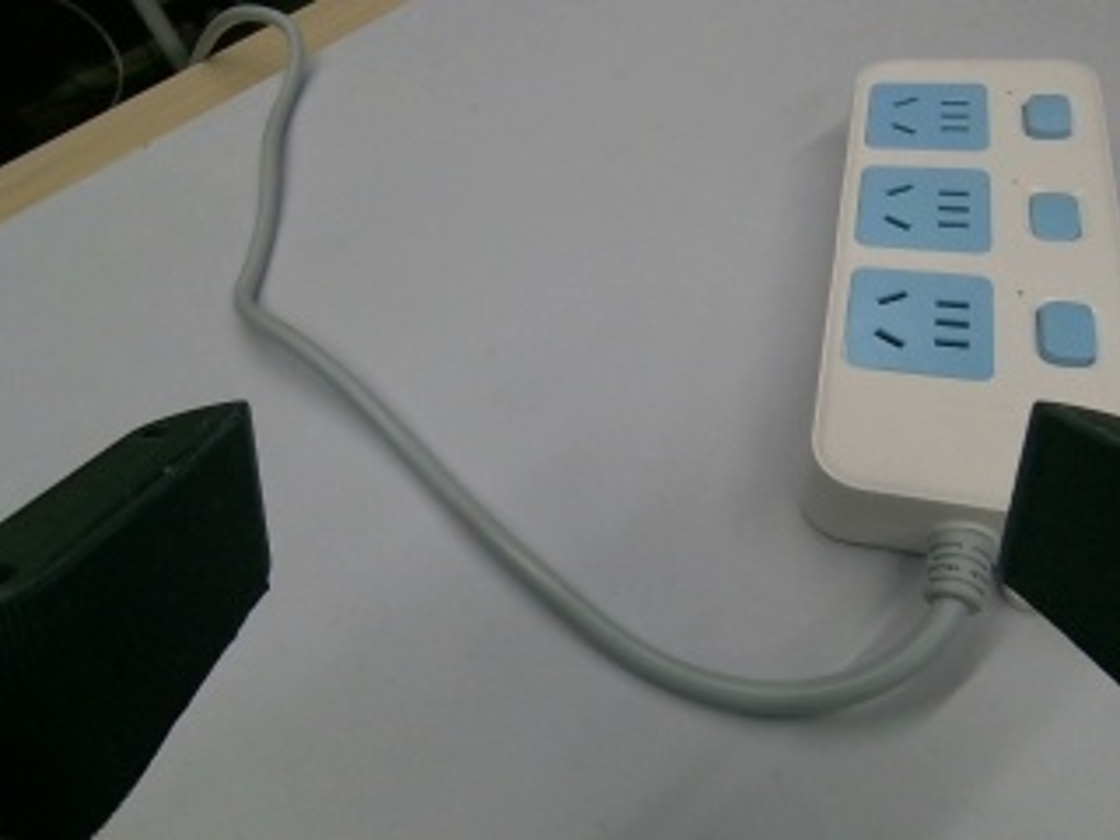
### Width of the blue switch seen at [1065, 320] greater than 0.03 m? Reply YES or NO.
NO

